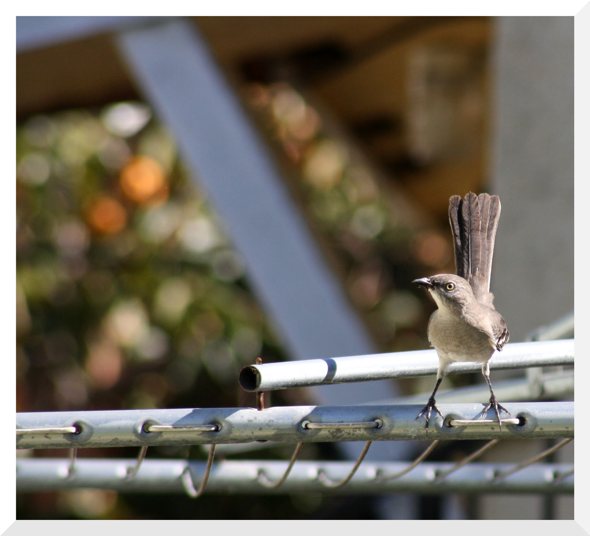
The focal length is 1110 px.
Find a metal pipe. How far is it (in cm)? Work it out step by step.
Location: (285, 426)
Opposite edges: (16, 426), (570, 418)
Apparent span = sqrt((570 - 16)^2 + (426 - 418)^2) = 554 px
True span ≈ 52.2 cm
Distance = focal length * true span / apparent span = 1110 * 52.2 / 554 = 104.6 cm
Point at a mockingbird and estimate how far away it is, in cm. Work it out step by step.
Location: (467, 295)
Opposite edges: (427, 432), (474, 194)
Apparent span = sqrt((474 - 427)^2 + (432 - 194)^2) = 243 px
True span ≈ 24.6 cm
Distance = focal length * true span / apparent span = 1110 * 24.6 / 243 = 112.4 cm
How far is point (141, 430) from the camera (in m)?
1.034
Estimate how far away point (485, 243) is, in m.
1.145
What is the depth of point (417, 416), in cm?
105.5
